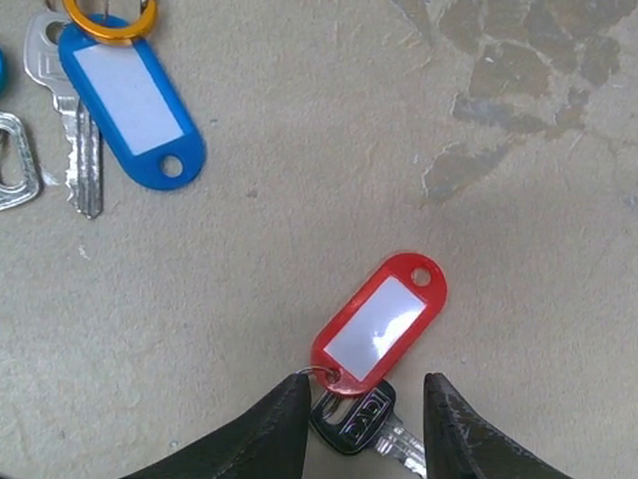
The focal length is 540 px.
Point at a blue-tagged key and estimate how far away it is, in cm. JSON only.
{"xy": [129, 94], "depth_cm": 14.0}
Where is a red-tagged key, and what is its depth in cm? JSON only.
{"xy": [370, 333], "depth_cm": 15.5}
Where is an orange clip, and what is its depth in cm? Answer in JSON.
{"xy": [135, 30], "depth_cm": 13.8}
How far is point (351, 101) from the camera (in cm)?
16.1
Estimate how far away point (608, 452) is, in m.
0.182
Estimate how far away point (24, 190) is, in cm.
13.5
